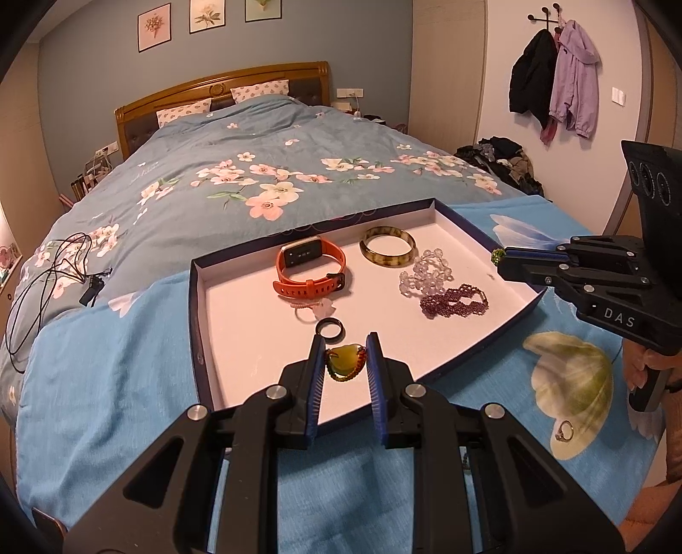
### Compare the depth of the point at pixel (497,256) and the point at pixel (313,307); which is closer to the camera?
The point at pixel (497,256) is closer to the camera.

### Would the wooden headboard at pixel (222,83) be more than 95 cm from the camera in this shot? Answer yes or no.
yes

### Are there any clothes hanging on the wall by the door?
Yes, some clothes are hanging from hooks on the wall.

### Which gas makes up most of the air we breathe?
Nitrogen

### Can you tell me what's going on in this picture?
Black grippers are holding small items over and beside a shallow tray of jewellery and accessories on a bed with floral bedding.

### Hey, which is nearer the camera, the box tray at pixel (198,324) or the orange watch at pixel (311,269)?
Pretty sure it's the box tray.

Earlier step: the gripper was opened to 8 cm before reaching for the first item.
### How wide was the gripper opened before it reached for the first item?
It was opened to 8 cm.

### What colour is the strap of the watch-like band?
The strap is orange-red.

